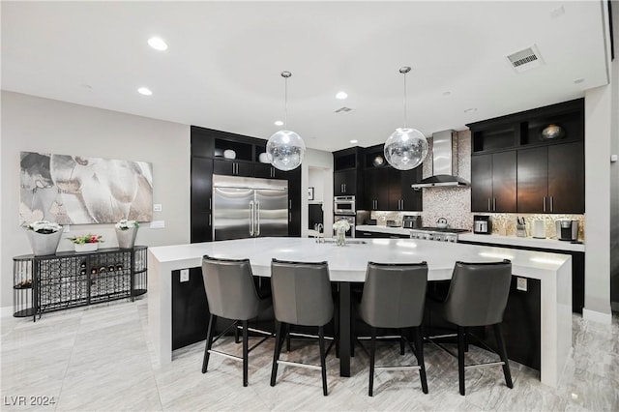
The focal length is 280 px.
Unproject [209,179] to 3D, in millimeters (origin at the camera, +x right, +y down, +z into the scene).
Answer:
(-1912, -508, 5352)

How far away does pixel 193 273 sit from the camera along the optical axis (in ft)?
8.86

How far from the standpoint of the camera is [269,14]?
2104 millimetres

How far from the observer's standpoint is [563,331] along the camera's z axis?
232 centimetres

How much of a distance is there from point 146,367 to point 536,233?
5.38 metres

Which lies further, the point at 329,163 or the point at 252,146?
the point at 329,163

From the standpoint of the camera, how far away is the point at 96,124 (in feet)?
13.6

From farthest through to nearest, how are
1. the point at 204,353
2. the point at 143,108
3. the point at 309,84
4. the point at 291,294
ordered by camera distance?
the point at 143,108, the point at 309,84, the point at 204,353, the point at 291,294

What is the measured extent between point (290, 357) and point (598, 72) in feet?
14.2

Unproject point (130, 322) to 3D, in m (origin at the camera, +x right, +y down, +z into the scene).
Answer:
(-2.14, 1.39, 3.35)

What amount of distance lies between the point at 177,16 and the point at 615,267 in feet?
19.6

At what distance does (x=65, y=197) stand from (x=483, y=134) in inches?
264

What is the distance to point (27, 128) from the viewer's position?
3658 millimetres

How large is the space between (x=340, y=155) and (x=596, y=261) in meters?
5.12

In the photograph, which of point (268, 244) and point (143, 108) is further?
point (143, 108)

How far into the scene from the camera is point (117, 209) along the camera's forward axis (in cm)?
426

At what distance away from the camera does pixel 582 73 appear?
302 centimetres

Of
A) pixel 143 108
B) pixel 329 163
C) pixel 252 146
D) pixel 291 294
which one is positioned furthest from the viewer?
pixel 329 163

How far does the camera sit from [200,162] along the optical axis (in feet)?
17.2

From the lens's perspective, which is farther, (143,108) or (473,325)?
(143,108)

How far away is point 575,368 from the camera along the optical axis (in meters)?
2.39

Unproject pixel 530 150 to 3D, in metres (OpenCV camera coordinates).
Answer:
(3.37, -0.85, 4.27)

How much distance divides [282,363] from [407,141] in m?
2.37
